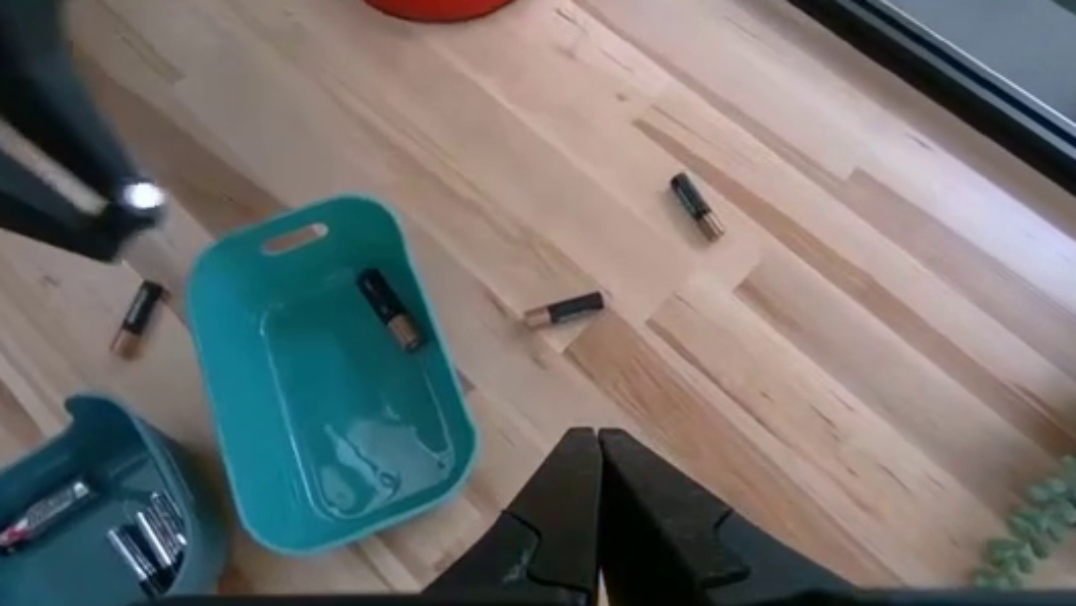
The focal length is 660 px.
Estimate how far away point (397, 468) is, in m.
0.334
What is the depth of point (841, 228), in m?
0.375
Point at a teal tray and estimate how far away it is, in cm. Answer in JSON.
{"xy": [346, 430], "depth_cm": 34.2}
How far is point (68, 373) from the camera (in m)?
0.355
